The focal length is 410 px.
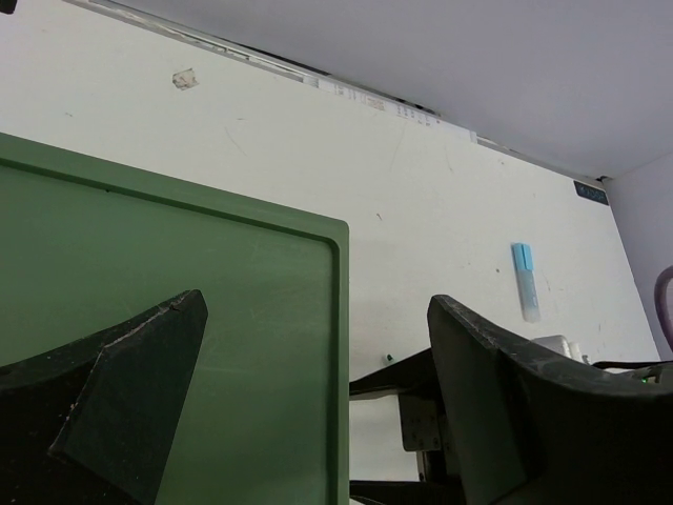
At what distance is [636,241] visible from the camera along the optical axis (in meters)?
0.827

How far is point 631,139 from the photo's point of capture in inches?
29.44

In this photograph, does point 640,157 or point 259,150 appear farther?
point 640,157

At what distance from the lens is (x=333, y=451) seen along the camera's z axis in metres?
0.160

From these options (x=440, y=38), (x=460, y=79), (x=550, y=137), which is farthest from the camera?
(x=550, y=137)

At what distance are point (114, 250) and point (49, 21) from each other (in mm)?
381

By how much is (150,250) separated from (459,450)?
0.122 m

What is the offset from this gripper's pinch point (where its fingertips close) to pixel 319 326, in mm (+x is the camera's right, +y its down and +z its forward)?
(1, 13, 25)

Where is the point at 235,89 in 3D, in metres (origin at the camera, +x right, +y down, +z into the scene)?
(-0.106, -0.190, 0.468)

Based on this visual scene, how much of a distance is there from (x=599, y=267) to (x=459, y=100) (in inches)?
15.46

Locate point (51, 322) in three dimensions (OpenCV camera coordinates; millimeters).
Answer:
(-88, 21, 130)

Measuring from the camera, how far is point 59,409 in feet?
0.241

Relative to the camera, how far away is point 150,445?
110mm

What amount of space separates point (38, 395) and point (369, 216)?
45.1 cm

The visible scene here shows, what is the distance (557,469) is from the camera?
6.6 centimetres

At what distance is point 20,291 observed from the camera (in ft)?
0.422

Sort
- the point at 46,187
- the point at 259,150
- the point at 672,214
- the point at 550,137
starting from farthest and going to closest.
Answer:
the point at 672,214, the point at 550,137, the point at 259,150, the point at 46,187

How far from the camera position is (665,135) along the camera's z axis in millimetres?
743

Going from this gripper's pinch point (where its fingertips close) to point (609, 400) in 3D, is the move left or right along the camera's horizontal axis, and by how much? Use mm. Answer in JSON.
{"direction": "right", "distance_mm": 41}

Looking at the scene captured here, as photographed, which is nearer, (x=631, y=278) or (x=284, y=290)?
(x=284, y=290)

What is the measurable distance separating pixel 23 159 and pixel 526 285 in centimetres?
60.4

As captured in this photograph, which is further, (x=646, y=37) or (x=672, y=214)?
(x=672, y=214)

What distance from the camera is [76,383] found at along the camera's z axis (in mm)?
78

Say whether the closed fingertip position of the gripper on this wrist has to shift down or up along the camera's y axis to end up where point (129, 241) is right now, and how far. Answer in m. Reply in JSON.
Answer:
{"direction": "up", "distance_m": 0.022}

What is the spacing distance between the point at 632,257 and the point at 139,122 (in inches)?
35.05

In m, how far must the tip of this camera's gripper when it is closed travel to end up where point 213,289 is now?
0.040

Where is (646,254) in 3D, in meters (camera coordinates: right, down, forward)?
(0.630, -0.005, 0.810)
